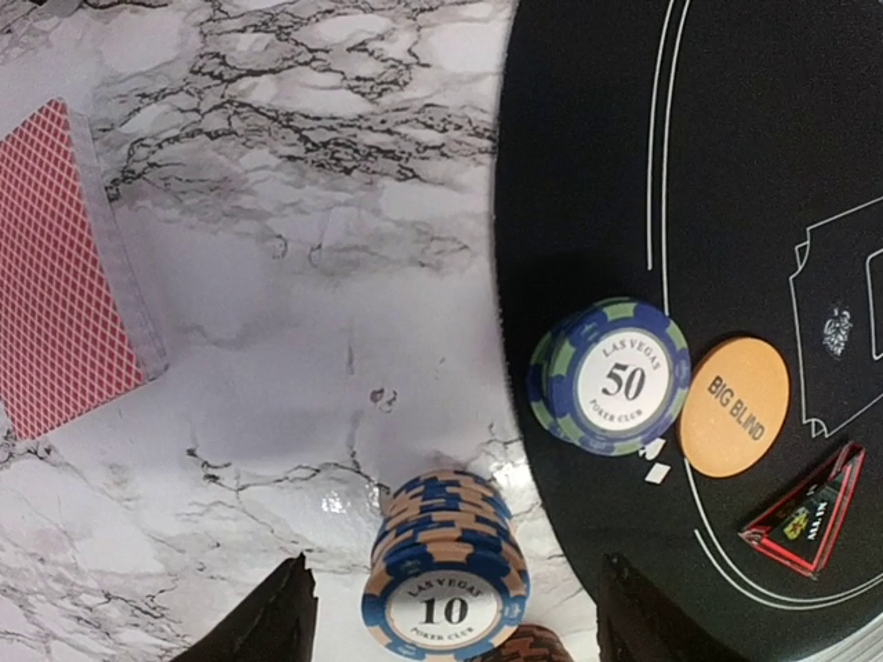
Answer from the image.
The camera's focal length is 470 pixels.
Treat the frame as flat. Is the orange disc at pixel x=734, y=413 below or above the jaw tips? Above
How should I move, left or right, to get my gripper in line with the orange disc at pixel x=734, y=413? Right
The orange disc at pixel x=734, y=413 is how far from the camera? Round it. 13 cm
